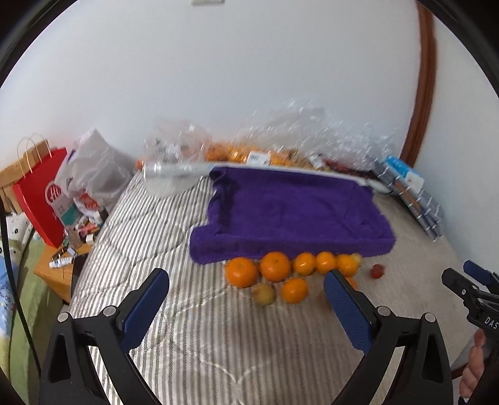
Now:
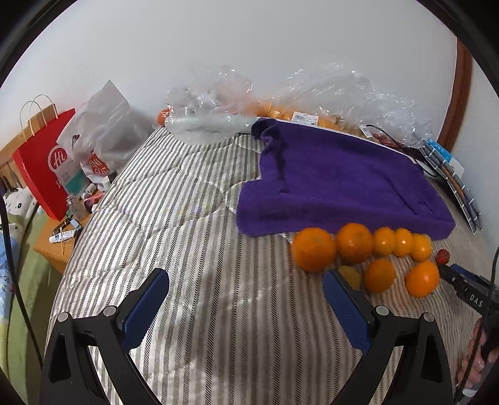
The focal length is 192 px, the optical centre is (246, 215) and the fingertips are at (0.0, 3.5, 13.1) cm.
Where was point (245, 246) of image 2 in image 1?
[196, 270]
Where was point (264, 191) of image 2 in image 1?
[207, 232]
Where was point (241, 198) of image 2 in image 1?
[191, 239]
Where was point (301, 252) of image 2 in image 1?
[230, 275]
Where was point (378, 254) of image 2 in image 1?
[299, 273]
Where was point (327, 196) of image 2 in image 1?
[267, 230]
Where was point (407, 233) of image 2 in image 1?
[329, 255]
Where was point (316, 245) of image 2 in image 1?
[241, 269]
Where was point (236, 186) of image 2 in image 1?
[193, 227]
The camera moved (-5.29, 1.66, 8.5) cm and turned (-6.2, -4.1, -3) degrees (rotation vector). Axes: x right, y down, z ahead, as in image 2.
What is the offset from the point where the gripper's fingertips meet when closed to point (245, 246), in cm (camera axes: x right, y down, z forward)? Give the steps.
In image 1: (196, 270)
Lens distortion: too large to triangulate
Depth by eye: about 17.8 cm
Right of the camera = (x - centre x) * depth / focal length = (245 - 246) * 17.8 / 192 = -0.1 cm
Down from the camera = (y - centre y) * depth / focal length = (246 - 215) * 17.8 / 192 = 2.9 cm
From the fingertips = (right, down, depth) - fingertips = (-0.1, 2.9, 17.8) - (0.0, 3.5, 13.1) = (-0.1, -0.6, 4.7) cm
Would the fingertips close on that exact spot? no
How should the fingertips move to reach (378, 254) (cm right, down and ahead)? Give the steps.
In image 1: (299, 273)
Lens distortion: too large to triangulate
Depth by eye: about 16.6 cm
Right of the camera: about 14.0 cm
Down from the camera: about 4.0 cm
From the fingertips = (right, down, depth) - fingertips = (14.0, 4.0, 16.6) - (0.0, 3.5, 13.1) = (14.0, 0.5, 3.5) cm
Would the fingertips close on that exact spot? no
